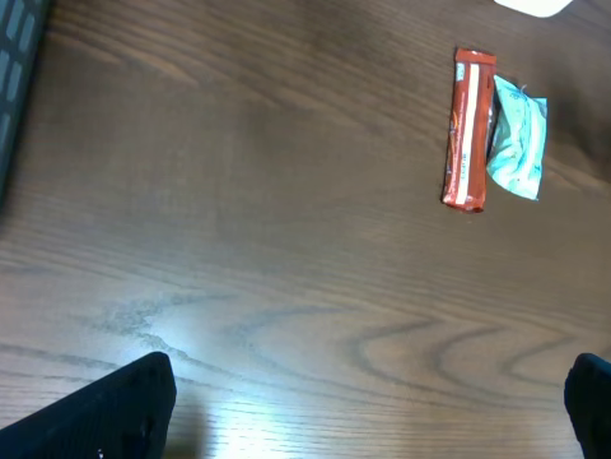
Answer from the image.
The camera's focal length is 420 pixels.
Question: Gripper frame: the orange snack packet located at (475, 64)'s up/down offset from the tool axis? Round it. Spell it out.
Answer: four centimetres up

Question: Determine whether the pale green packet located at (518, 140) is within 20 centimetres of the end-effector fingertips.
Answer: no

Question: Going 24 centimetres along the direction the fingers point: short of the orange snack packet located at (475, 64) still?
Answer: yes

